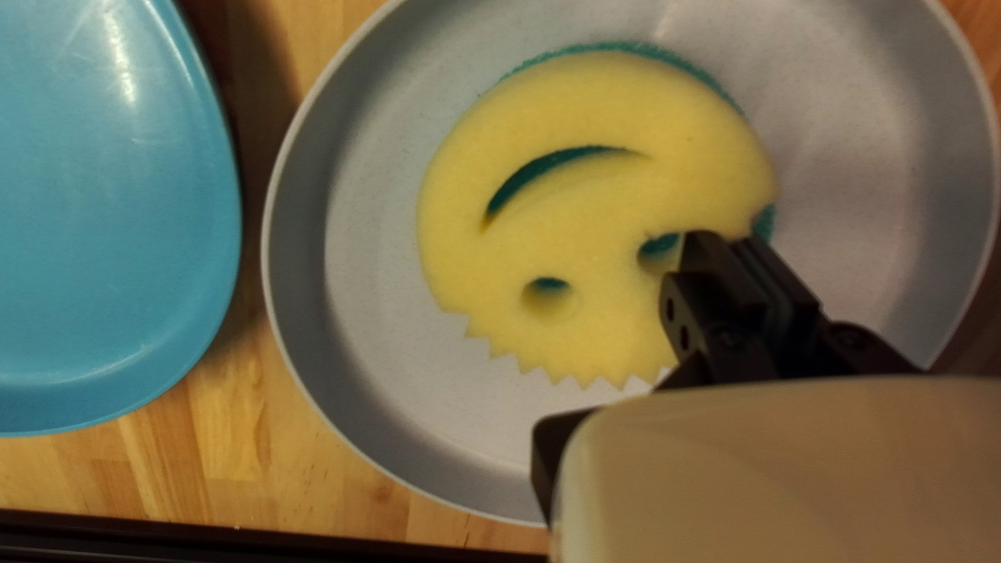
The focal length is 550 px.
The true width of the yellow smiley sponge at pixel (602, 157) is 7 centimetres.
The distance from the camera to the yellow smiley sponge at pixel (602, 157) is 14 centimetres.
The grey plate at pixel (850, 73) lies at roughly 18 centimetres from the camera.
